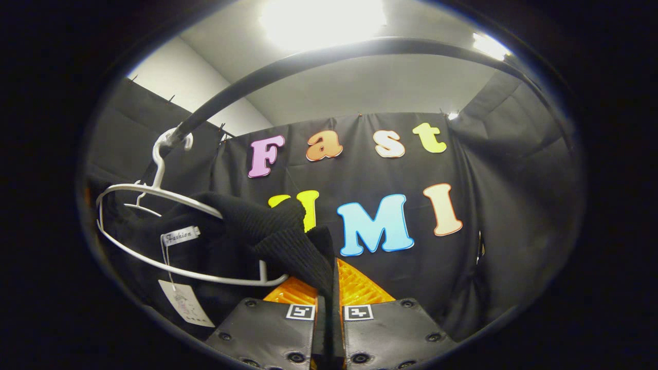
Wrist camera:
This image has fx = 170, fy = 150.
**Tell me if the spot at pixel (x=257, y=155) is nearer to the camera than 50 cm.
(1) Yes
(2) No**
2

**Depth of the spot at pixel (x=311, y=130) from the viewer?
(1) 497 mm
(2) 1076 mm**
2

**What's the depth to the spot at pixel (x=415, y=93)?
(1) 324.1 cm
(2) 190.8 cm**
2

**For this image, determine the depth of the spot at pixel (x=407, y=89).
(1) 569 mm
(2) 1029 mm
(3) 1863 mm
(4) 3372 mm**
3

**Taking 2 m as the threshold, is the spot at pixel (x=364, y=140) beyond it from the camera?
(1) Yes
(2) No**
2

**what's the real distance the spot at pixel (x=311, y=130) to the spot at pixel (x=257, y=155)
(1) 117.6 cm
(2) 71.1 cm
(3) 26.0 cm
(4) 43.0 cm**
4

